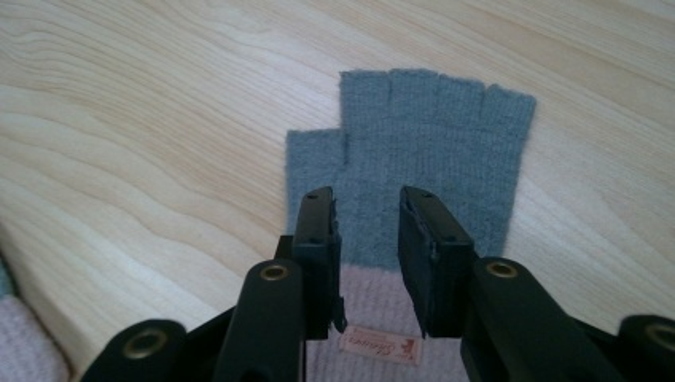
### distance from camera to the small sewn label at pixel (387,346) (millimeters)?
151 mm

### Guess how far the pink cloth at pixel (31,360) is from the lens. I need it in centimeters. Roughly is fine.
15 cm

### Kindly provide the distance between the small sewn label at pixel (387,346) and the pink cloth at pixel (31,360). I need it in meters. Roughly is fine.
0.15 m

